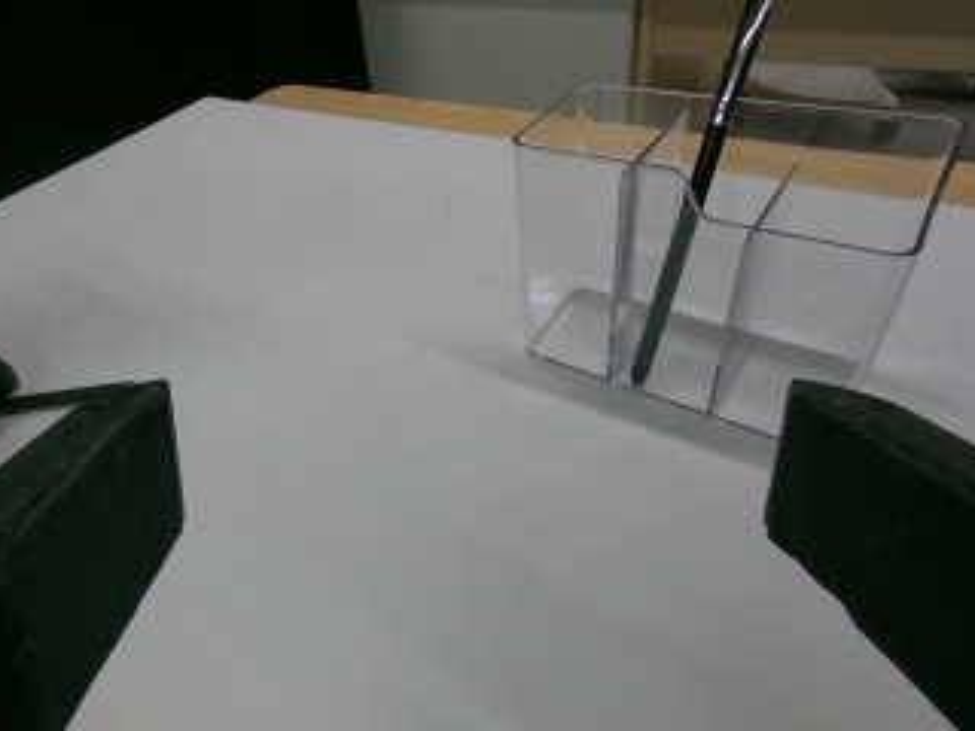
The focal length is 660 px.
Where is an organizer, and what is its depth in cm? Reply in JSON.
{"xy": [815, 214], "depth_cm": 24.2}
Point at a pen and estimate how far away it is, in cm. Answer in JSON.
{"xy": [711, 135], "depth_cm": 23.5}
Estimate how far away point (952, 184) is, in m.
0.385
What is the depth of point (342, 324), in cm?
34.0
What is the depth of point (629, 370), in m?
0.269
